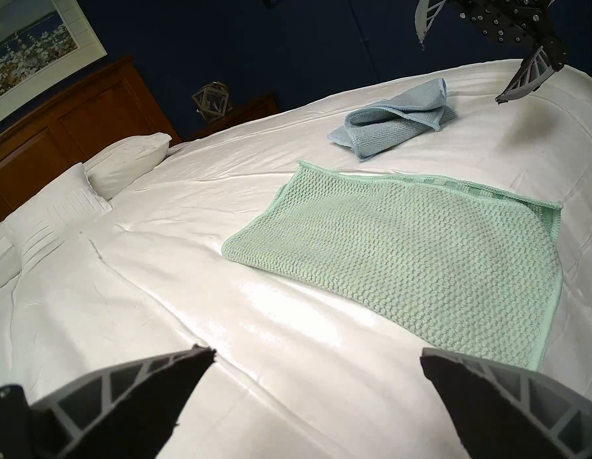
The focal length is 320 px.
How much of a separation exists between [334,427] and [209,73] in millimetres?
2279

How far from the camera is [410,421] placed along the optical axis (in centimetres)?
15.2

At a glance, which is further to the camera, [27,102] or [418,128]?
[27,102]

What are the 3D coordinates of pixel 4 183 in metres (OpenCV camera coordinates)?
(-1.513, -0.268, 1.482)

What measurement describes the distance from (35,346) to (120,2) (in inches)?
85.59

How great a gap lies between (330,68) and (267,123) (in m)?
0.928

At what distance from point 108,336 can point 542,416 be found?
348 millimetres

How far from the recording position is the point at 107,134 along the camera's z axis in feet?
5.876

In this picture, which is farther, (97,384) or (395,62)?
(395,62)

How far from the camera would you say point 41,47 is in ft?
5.182

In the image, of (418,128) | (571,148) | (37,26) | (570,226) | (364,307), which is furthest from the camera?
(37,26)

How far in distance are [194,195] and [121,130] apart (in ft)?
5.207

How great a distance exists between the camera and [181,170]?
0.887 m

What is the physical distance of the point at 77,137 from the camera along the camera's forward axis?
169.5 cm

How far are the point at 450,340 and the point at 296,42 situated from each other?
178.8 cm

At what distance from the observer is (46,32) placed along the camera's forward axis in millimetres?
1579

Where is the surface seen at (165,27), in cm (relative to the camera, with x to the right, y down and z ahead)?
(-80.1, -124.1, 190.1)

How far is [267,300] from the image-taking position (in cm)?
24.1

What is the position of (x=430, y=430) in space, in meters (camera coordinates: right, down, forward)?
(0.071, 0.105, 0.149)

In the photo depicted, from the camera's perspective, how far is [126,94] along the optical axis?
1.831 meters

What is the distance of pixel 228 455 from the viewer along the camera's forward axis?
0.153 m

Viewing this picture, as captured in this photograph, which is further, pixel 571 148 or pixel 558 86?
pixel 558 86

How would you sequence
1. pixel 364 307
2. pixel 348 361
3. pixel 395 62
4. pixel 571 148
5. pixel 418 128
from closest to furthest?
pixel 348 361 < pixel 364 307 < pixel 571 148 < pixel 418 128 < pixel 395 62
